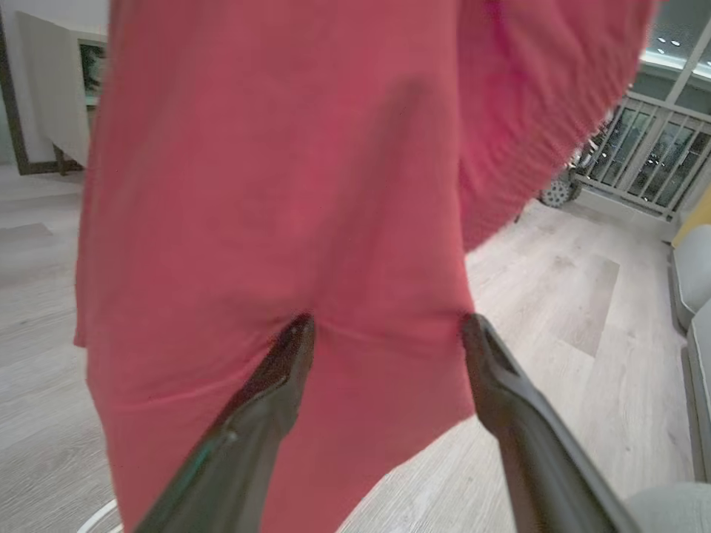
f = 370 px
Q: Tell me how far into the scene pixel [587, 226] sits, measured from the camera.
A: Estimated at 103.1 inches.
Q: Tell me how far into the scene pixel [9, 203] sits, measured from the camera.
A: It's 47.9 inches away.
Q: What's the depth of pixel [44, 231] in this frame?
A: It's 44.2 inches away.
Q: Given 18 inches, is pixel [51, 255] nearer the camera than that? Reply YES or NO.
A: NO
